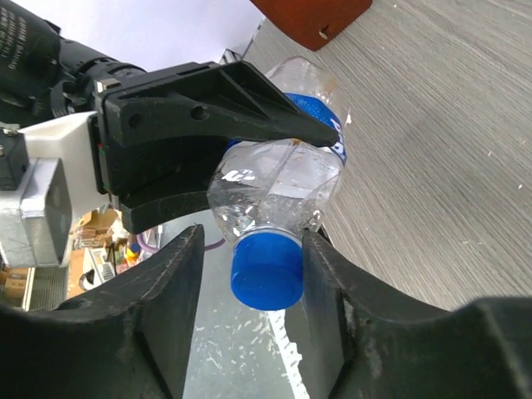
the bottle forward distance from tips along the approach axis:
3.5 centimeters.
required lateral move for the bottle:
Right.
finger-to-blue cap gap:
2.1 centimeters.
